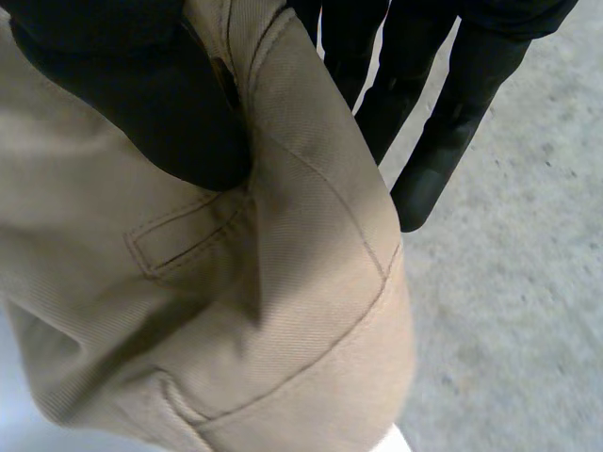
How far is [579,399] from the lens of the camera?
47.6 cm

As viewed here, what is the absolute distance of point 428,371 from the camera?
1.855 feet

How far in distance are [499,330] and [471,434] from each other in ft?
0.524

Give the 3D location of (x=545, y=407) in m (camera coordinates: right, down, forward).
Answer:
(0.332, 0.247, 0.493)

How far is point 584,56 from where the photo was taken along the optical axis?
48.7 centimetres

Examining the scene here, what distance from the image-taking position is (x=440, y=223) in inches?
22.25

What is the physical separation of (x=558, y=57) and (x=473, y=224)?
251mm

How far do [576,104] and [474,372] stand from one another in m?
0.395

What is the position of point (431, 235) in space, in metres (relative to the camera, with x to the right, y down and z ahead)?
(0.206, 0.020, 0.570)

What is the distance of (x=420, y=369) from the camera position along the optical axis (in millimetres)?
571

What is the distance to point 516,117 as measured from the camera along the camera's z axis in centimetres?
52.2

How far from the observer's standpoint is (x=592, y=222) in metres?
0.477

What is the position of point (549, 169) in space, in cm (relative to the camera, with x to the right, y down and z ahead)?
(34.2, -7.2, 50.1)

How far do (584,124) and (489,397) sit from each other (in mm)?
396

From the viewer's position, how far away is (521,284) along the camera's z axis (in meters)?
0.512

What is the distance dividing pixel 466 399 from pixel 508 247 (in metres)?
0.231

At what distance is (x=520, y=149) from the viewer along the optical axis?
0.518 meters

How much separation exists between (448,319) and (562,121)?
0.316 m
